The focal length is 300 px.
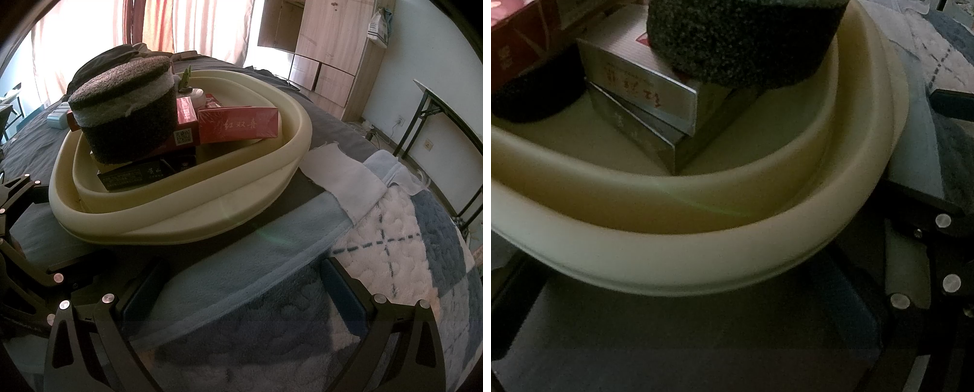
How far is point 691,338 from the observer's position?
100mm

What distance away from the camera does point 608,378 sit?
0.086m

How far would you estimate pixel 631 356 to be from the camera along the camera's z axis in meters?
0.093

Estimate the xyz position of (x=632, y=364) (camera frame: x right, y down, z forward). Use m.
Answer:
(-0.032, 0.063, 0.091)

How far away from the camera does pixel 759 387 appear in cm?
9.5

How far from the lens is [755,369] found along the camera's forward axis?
3.87 inches

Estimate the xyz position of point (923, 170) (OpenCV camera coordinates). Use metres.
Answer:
(0.138, -0.012, 0.181)

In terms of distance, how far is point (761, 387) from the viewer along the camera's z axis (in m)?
0.095

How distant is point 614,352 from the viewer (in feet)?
0.300

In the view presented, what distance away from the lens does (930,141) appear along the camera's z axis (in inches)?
7.63

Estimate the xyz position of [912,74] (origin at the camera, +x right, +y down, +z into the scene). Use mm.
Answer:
(177, -104, 227)

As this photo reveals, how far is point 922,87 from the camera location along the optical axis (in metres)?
0.222
